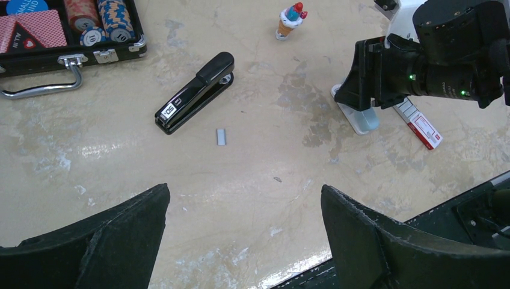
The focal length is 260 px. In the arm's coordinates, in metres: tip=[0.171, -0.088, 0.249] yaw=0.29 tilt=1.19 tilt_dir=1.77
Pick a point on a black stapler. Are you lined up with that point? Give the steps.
Black stapler: at (213, 79)
Going straight down, the gripper lands at: (213, 218)
Offset right in the image ≈ -0.016 m
Offset up in the image ≈ 0.192 m
Image right, in the arm's axes = (cos(yaw), sin(yaw)) = (cos(0.29), sin(0.29)) = (0.958, 0.286)
Image up, in the arm's axes = (-sin(yaw), cos(yaw)) = (-0.286, 0.958)
Move = offset right × image right + offset up × image up = -0.016 × (0.958, 0.286) + 0.192 × (-0.286, 0.958) = (-0.070, 0.179) m
New position = tip + move = (0.171, -0.088) + (-0.070, 0.179) = (0.101, 0.091) m
Distance to move = √((-0.070)² + 0.179²) = 0.192 m
Lined up (within 0.02 m)? 0.192 ≥ 0.02, so no
